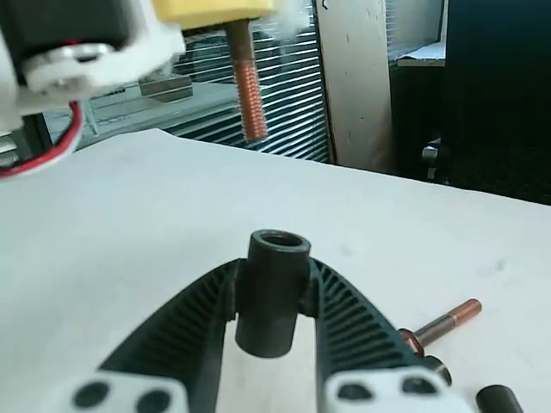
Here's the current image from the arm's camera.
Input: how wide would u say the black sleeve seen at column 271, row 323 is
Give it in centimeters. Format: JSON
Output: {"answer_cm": 2.0}
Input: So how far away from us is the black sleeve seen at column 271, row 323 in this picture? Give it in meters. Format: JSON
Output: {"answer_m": 0.119}
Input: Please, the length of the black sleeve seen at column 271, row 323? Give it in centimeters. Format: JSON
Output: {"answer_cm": 4.0}
